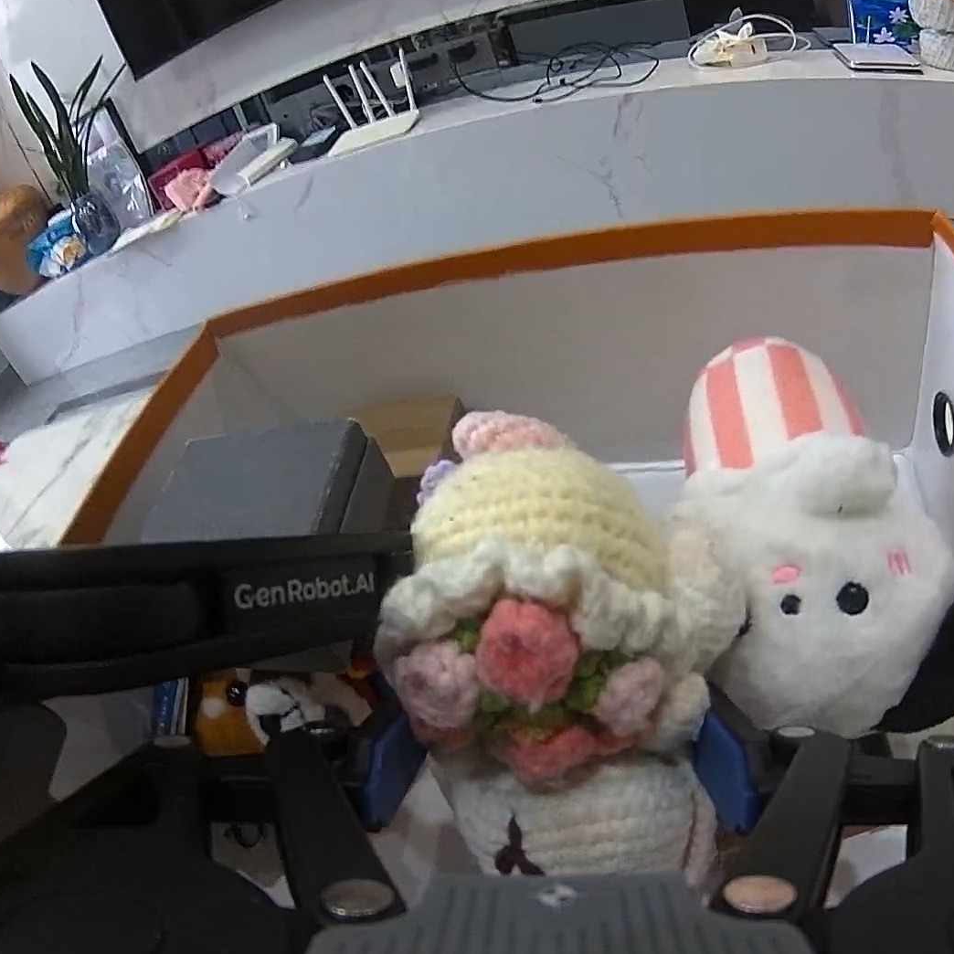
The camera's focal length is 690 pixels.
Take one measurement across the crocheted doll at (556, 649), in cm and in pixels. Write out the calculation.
Real size ≈ 5.5 cm
Edge pixels: (380, 626), (701, 668)
Size in pixels = √((701 − 380)² + (668 − 626)²) = 324 px
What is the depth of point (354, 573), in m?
0.114
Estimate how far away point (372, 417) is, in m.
0.268
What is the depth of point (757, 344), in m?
0.175
